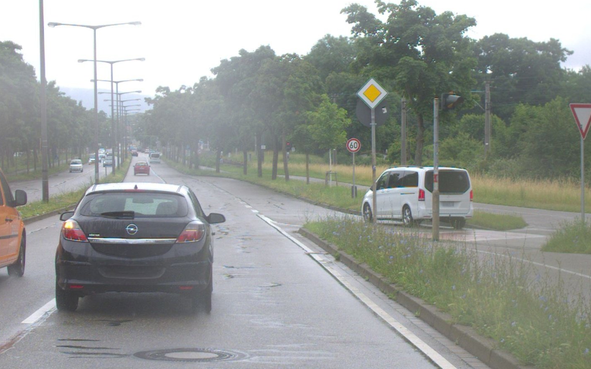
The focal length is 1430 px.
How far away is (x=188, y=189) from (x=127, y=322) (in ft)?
4.83

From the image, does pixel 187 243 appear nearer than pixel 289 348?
No

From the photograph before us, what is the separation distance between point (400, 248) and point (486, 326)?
801cm

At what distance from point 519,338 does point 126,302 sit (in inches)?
171

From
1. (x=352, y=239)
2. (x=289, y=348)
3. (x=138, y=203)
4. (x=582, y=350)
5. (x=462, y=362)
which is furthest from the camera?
(x=352, y=239)

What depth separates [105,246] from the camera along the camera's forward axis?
14.4m

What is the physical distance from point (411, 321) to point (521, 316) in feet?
9.35

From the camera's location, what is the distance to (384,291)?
19.2 meters

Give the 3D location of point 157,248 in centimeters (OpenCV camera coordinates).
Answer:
(-140, 65, 1449)

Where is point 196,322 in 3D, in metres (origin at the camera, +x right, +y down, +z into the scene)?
(-1.01, 1.40, 14.58)

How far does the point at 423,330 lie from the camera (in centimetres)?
1450

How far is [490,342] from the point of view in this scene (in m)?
12.5

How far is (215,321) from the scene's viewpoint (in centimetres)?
1475

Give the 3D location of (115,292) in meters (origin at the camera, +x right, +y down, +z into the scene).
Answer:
(-1.81, 1.09, 14.41)

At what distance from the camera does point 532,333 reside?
38.3 ft

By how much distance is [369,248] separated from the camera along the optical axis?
24.3 metres

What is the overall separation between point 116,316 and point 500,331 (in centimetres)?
428

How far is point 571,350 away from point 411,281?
26.2 ft

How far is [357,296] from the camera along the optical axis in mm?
18386

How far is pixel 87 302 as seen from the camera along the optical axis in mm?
14417

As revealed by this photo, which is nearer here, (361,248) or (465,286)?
(465,286)

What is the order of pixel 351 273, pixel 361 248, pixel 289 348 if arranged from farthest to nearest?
1. pixel 361 248
2. pixel 351 273
3. pixel 289 348

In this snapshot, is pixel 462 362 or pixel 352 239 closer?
pixel 462 362
